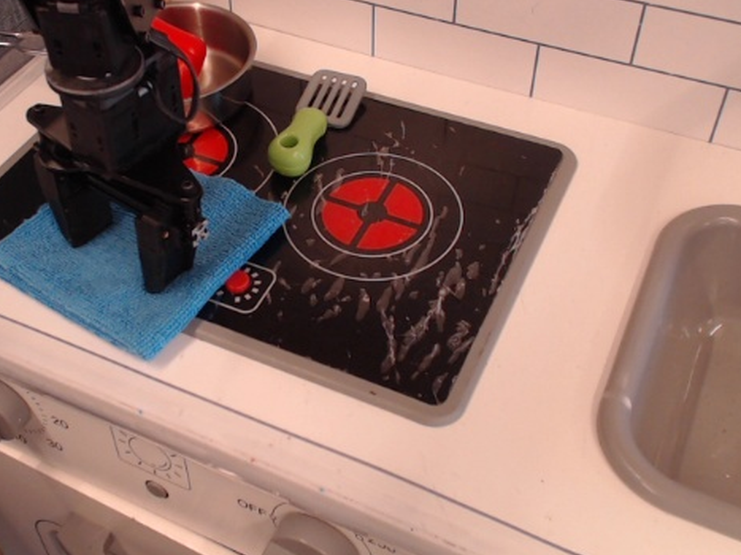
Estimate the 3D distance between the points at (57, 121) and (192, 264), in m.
0.089
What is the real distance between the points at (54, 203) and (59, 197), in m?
0.009
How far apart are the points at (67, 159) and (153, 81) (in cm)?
7.1
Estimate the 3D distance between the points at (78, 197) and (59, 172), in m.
0.020
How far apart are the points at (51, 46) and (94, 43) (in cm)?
1.8
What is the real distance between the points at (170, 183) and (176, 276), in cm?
4.7
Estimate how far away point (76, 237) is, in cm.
46.8
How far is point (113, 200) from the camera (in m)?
0.439
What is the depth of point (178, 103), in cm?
42.3
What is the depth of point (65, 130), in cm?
43.4
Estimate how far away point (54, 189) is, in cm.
44.6
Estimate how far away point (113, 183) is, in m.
0.436
